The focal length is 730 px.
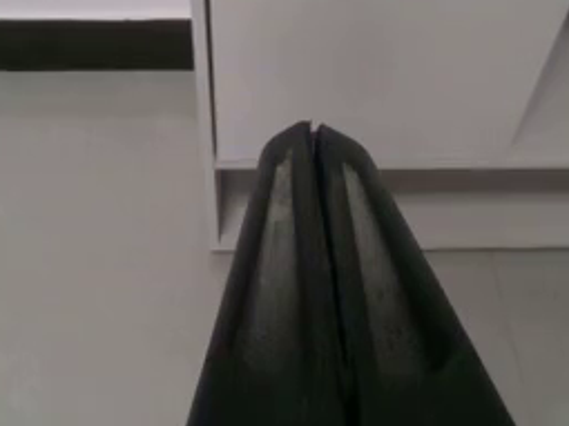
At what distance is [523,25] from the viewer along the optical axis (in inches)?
17.15

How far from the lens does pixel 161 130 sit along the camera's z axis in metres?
0.691

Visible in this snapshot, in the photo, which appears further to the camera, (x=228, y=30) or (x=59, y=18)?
(x=59, y=18)

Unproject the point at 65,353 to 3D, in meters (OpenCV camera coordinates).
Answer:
(-0.172, 0.110, 0.571)

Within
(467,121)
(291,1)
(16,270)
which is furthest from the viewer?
(16,270)

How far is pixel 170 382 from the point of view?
0.562 meters

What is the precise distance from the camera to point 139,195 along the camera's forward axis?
0.653 meters

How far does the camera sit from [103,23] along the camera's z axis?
2.265 ft

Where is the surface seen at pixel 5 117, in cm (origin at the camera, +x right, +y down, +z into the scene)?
(-27.1, -9.3, 69.4)

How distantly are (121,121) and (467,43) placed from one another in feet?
1.207

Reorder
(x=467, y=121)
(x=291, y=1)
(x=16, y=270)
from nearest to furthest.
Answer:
(x=291, y=1)
(x=467, y=121)
(x=16, y=270)

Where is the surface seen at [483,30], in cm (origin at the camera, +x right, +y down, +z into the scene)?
(11.8, -11.0, 43.8)

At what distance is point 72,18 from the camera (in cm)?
68.9

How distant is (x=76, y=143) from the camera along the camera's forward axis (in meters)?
0.680

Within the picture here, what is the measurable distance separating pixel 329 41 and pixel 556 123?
22.2 cm

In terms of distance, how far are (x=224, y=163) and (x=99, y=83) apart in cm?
25.6

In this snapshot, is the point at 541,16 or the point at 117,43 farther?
the point at 117,43

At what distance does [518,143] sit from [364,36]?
0.176 metres

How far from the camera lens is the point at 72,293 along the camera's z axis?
59.9 cm

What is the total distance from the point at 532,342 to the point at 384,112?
9.55 inches

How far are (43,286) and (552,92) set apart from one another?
0.439 meters

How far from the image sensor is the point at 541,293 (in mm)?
627
